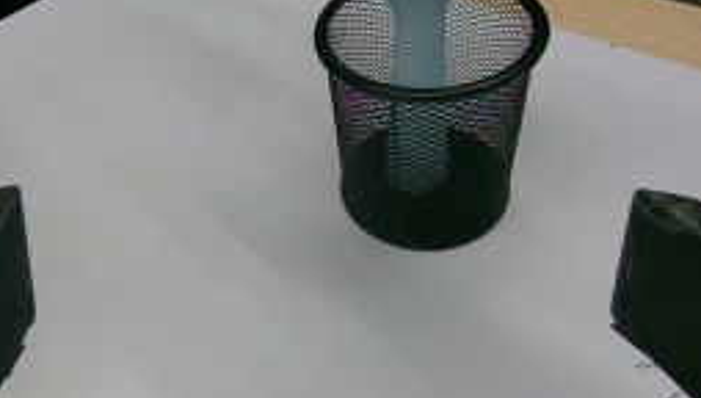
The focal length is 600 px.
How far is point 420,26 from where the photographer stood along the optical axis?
23.4 centimetres

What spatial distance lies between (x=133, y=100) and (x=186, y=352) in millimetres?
191

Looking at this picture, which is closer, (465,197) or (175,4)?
(465,197)

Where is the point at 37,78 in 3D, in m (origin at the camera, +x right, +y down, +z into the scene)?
(-0.226, -0.087, 0.402)

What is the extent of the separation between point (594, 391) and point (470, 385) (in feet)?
0.148

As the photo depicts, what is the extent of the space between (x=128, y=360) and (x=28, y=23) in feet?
1.097

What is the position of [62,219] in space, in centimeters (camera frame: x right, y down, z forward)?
(-15.9, 1.2, 31.3)

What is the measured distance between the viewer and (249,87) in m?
0.381

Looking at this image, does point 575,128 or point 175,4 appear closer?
point 575,128

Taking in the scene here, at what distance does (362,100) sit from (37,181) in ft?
0.715

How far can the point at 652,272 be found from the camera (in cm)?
8.4

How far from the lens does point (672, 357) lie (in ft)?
0.275

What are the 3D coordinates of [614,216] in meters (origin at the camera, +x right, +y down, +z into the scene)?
(0.120, 0.008, 0.298)

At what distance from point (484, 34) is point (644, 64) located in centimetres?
14.7

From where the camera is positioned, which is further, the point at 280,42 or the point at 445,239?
the point at 280,42

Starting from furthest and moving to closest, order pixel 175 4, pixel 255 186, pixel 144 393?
pixel 175 4 > pixel 255 186 > pixel 144 393

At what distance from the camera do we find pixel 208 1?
45.3 cm

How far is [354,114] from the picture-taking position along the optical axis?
24.0 cm

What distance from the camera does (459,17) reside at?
276mm

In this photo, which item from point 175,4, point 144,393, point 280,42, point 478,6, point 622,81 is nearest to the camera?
point 144,393

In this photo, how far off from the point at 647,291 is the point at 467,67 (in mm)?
216

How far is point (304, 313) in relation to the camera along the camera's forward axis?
270 millimetres

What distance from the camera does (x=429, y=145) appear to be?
0.238 m
